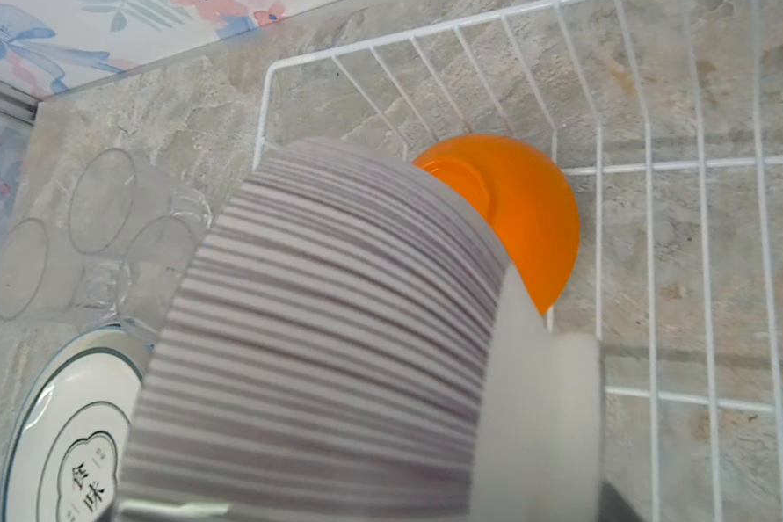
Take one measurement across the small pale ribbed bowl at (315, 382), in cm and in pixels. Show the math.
Actual size ≈ 6.3 cm
Edge pixels: (133, 418), (600, 440)
Size in the image = √((600 − 133)² + (440 − 418)²) = 468 px
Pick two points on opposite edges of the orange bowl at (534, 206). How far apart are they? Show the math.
Actual size ≈ 9.0 cm
Edge pixels: (462, 136), (573, 268)
Size in the image = √((573 − 462)² + (268 − 136)²) = 172 px
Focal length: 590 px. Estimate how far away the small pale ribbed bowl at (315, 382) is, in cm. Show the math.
Distance from the camera = focal length × actual size ÷ size in the image = 590 × 6.3 ÷ 468 = 7.9 cm
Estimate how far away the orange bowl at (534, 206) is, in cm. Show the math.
Distance from the camera = focal length × actual size ÷ size in the image = 590 × 9.0 ÷ 172 = 30.9 cm
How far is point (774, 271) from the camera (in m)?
0.297
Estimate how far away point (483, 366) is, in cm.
8.4
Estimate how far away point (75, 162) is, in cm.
67.9
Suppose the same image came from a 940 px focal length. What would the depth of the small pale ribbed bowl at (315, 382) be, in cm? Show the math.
Distance from the camera = focal length × actual size ÷ size in the image = 940 × 6.3 ÷ 468 = 12.7 cm
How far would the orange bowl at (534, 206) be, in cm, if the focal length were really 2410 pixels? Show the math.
Distance from the camera = focal length × actual size ÷ size in the image = 2410 × 9.0 ÷ 172 = 126.1 cm
